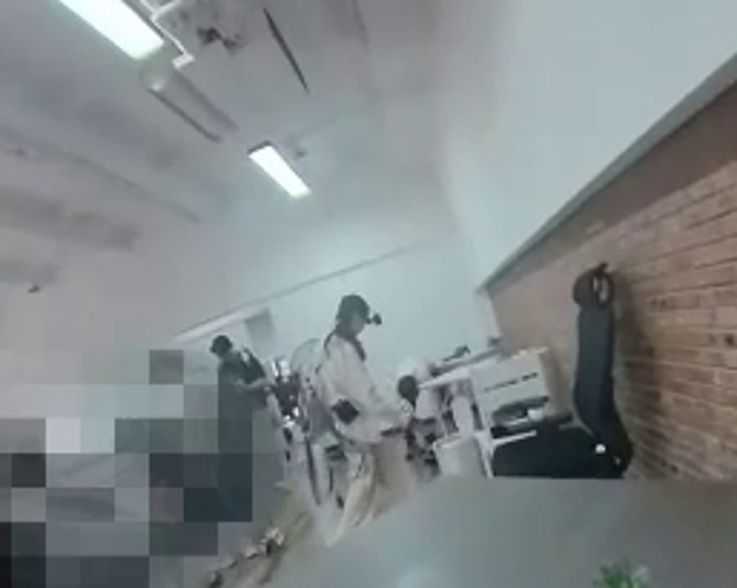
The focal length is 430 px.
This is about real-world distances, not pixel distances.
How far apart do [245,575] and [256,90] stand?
10.317 ft

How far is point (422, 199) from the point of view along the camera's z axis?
5253 mm

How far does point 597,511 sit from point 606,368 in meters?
1.112

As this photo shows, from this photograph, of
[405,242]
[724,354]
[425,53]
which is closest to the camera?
[724,354]

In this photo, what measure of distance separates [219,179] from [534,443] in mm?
4430

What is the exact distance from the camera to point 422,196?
17.259ft

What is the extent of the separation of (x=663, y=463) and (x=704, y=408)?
47.2 centimetres

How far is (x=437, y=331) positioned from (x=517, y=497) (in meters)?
4.290

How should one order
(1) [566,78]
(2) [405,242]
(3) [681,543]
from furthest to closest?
(2) [405,242], (1) [566,78], (3) [681,543]

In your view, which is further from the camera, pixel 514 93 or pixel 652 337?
pixel 514 93

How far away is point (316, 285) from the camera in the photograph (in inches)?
207.35

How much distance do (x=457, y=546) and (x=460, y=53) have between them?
272.9cm

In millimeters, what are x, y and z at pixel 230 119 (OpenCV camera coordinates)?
(-913, -1216, 2974)

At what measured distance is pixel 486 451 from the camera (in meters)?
2.208

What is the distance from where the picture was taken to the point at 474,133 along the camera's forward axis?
9.532 feet

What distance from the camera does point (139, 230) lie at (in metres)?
5.530

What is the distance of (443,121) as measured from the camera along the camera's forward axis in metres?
3.868

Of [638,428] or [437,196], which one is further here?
[437,196]

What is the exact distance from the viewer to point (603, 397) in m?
1.511

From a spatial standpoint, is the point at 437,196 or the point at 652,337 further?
the point at 437,196

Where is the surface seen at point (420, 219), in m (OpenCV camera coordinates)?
(0.593, -0.877, 5.210)

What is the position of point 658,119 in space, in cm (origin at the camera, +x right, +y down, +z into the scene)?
(68.4, -47.0, 97.0)

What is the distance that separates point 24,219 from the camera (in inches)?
155.95
